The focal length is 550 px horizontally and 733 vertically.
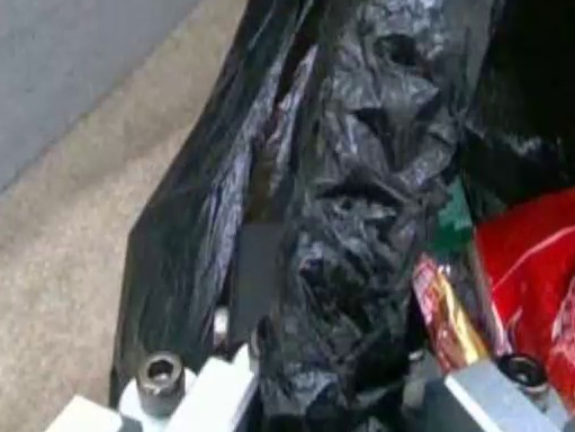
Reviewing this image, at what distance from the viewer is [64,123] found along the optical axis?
0.493m

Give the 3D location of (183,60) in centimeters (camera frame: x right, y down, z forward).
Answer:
(-11.0, -12.5, 57.6)

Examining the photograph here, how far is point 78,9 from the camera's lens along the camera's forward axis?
16.84 inches

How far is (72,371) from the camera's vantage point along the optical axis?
41.3 cm

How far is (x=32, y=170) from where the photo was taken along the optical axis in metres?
0.483

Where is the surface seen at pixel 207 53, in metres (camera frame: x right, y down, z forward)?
(-0.087, -0.132, 0.586)

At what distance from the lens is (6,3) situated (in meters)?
0.362

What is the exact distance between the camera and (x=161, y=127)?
53.2cm

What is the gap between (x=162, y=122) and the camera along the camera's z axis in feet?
1.755

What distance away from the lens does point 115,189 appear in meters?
0.491

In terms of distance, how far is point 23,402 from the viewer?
0.396 meters

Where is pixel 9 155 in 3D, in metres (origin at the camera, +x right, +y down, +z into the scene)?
(-0.235, -0.038, 0.449)
